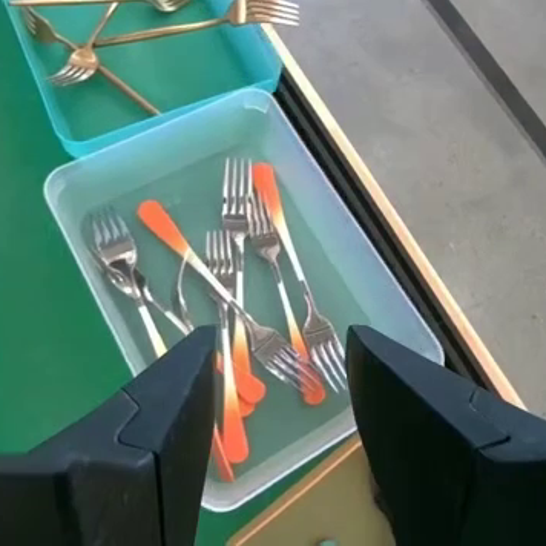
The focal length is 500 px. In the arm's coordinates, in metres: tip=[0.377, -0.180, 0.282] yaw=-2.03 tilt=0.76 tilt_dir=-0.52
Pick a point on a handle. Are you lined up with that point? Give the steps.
Handle: pixel (167, 31)
Where the gripper would land if lowered straight down: (240, 441)
Gap right in the picture: about -0.072 m
Gap up in the picture: about 0.366 m
Picture right, in the arm's axes = (cos(yaw), sin(yaw)) = (cos(-2.03), sin(-2.03)) = (-0.443, -0.896)
Picture up, in the arm's axes = (-sin(yaw), cos(yaw)) = (0.896, -0.443)
Move = gap right * picture right + gap up * picture up = -0.072 * (-0.443, -0.896) + 0.366 * (0.896, -0.443) = (0.360, -0.098) m
New position = tip + move = (0.377, -0.180) + (0.360, -0.098) = (0.737, -0.278) m
Distance to move = sqrt(0.360^2 + (-0.098)^2) = 0.373 m
Lined up (within 0.02 m)? 0.373 >= 0.02, so no
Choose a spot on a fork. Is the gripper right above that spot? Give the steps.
Fork: pixel (321, 339)
Where the gripper would land if lowered straight down: (240, 441)
Gap right in the picture: about 0.064 m
Gap up in the picture: about 0.076 m
Picture right, in the arm's axes = (cos(yaw), sin(yaw)) = (cos(-2.03), sin(-2.03)) = (-0.443, -0.896)
Picture up, in the arm's axes = (-sin(yaw), cos(yaw)) = (0.896, -0.443)
Move = gap right * picture right + gap up * picture up = 0.064 * (-0.443, -0.896) + 0.076 * (0.896, -0.443) = (0.040, -0.091) m
New position = tip + move = (0.377, -0.180) + (0.040, -0.091) = (0.417, -0.271) m
Distance to move = sqrt(0.040^2 + (-0.091)^2) = 0.099 m
Lined up (within 0.02 m)? 0.099 >= 0.02, so no
